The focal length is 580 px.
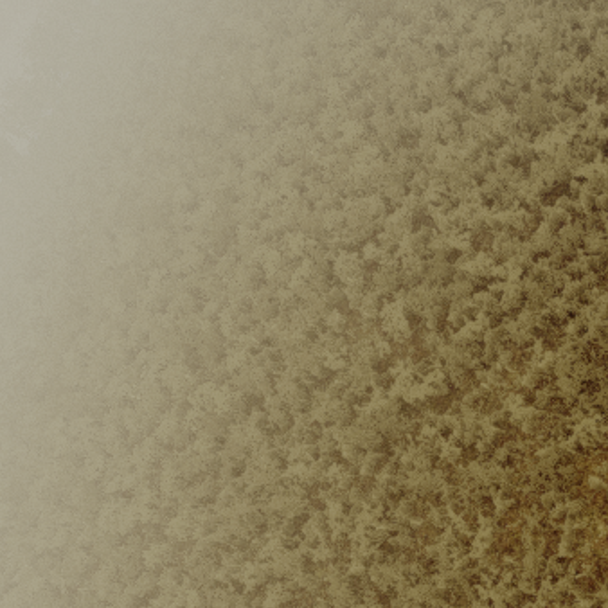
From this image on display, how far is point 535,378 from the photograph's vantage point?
7501 millimetres

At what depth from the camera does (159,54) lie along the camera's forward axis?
22273 mm

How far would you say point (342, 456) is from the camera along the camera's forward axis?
857 cm

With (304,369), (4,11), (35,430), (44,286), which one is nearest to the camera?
(304,369)

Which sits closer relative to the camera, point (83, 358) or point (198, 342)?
point (198, 342)

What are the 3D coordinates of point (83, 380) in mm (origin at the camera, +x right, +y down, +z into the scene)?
(-5603, 2072, 15456)

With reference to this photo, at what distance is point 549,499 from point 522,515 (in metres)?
0.49

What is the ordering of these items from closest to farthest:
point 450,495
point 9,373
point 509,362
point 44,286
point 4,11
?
point 450,495 < point 509,362 < point 9,373 < point 44,286 < point 4,11

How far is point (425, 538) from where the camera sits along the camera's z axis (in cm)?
750

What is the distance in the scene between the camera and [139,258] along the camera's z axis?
1646cm

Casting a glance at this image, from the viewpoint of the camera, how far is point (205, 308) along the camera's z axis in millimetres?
12976

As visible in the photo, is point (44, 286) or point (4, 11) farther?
point (4, 11)

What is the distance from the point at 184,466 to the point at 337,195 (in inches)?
242

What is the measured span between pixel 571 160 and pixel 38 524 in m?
13.7

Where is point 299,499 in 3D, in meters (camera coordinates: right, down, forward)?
(-0.05, 3.06, 8.70)

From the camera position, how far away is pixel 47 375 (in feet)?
55.1

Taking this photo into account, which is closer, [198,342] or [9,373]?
[198,342]

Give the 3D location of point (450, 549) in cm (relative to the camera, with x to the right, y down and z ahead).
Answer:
(186, 312, 680)

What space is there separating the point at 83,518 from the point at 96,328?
18.1 ft

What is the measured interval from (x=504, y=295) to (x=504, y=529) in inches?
126

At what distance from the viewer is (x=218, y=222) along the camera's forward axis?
45.4 feet

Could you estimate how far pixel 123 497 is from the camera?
12551 millimetres

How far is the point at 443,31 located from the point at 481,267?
609 cm
